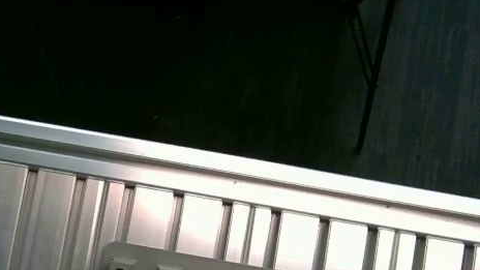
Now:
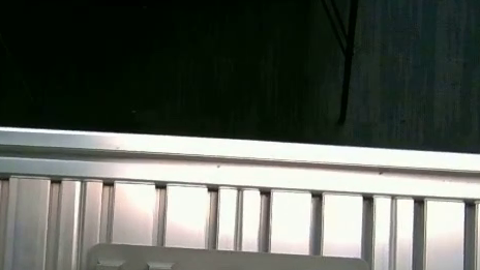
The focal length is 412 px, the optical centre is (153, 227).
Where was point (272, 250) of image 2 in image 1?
[276, 267]
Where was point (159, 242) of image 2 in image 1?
[171, 247]
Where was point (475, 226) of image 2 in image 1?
[472, 268]
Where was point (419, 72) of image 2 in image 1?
[440, 111]
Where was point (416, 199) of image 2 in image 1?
[418, 235]
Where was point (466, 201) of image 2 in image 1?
[465, 243]
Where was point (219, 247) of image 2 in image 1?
[227, 259]
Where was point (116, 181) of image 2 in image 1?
[137, 185]
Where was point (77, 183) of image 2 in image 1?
[100, 183]
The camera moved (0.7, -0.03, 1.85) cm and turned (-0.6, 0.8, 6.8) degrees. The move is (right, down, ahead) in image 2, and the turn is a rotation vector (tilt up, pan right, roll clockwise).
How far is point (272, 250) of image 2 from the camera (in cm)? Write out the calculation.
Same point in image 1: (276, 267)
Lens distortion: small
Corrected for the turn = (276, 267) rotated by (0.6, -0.8, -6.8) degrees = (273, 248)
Shift in y = 248 − 250 = -2 px, too small to triangulate
Depth ≈ 31.0 cm
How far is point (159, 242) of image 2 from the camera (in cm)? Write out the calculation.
Same point in image 1: (171, 247)
Lens distortion: small
Corrected for the turn = (171, 247) rotated by (0.6, -0.8, -6.8) degrees = (167, 241)
Shift in x = 167 − 159 = 8 px, too small to triangulate
Depth ≈ 31.0 cm
